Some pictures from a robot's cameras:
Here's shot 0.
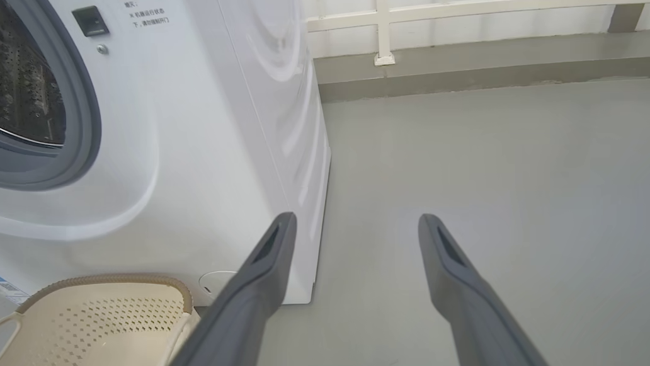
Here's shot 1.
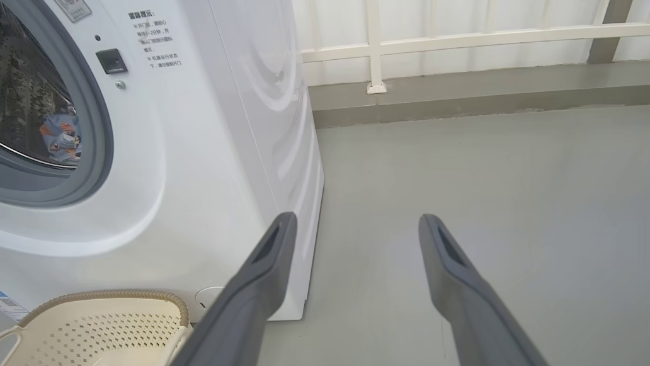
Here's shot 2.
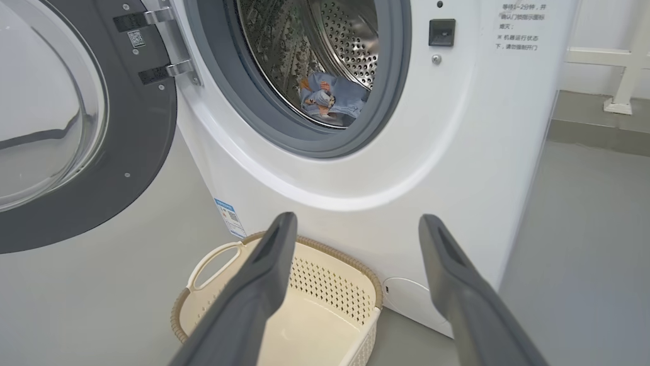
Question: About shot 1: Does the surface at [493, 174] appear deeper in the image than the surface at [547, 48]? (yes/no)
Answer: no

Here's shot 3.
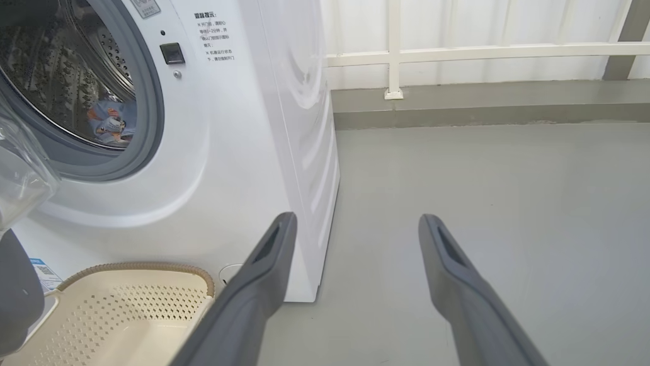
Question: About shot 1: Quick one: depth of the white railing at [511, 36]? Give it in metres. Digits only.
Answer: 0.913

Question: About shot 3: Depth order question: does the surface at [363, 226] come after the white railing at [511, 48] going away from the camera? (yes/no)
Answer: no

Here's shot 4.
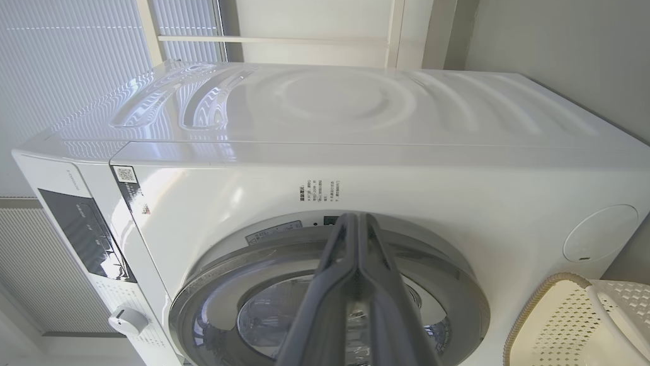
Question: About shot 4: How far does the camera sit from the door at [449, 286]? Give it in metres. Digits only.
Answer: 0.362

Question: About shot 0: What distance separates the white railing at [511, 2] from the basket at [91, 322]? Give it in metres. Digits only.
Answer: 1.251

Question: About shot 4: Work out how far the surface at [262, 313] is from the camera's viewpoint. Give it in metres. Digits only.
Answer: 0.456

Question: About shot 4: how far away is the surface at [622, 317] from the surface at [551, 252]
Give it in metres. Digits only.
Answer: 0.103

